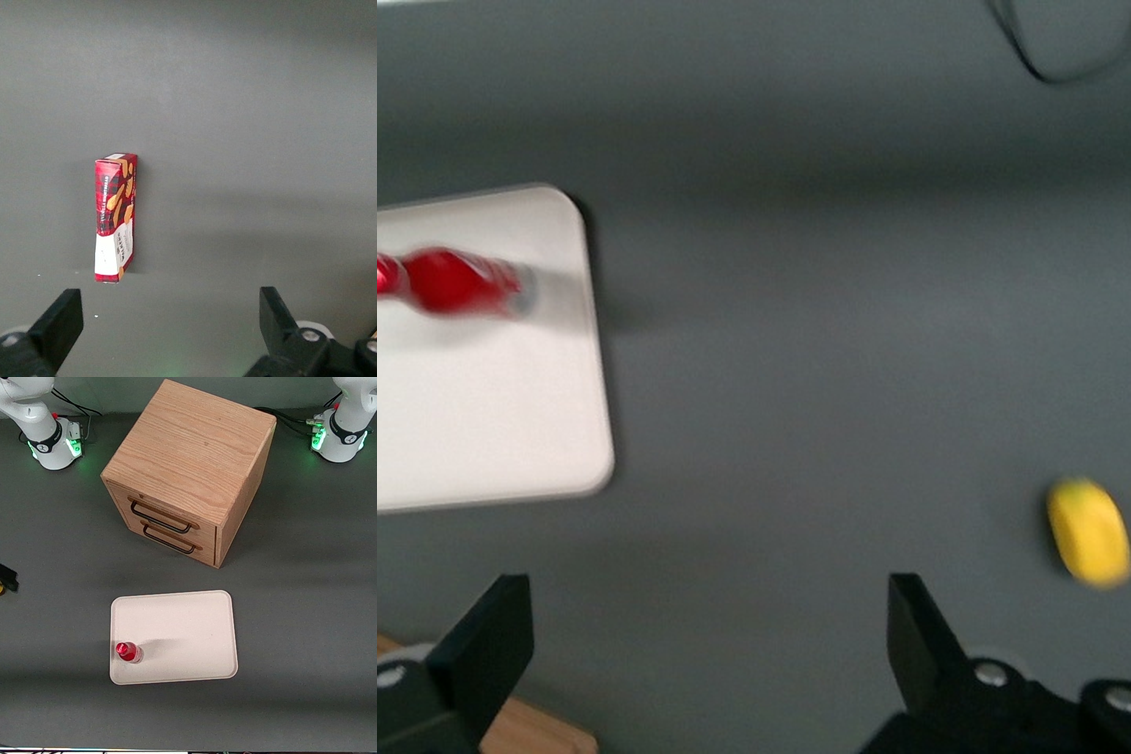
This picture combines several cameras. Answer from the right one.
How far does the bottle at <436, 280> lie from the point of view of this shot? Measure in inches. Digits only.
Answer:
16
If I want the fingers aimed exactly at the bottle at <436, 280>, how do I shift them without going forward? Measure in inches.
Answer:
left 8; up 3
